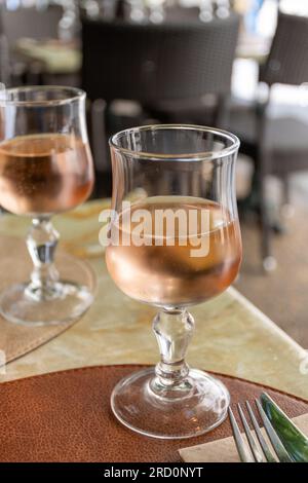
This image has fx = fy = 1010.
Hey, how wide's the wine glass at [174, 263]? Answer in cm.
My estimate is 7.1 centimeters.
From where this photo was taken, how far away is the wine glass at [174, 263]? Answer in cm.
The camera is 52.5 centimeters from the wine glass at [174, 263].
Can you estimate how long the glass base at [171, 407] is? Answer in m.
Maybe 0.064 meters.
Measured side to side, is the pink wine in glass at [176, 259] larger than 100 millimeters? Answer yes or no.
No
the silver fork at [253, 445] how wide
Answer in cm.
Best guess: 2.1 centimeters.
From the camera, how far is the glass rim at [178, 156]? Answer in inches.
I'd say 20.2 inches.
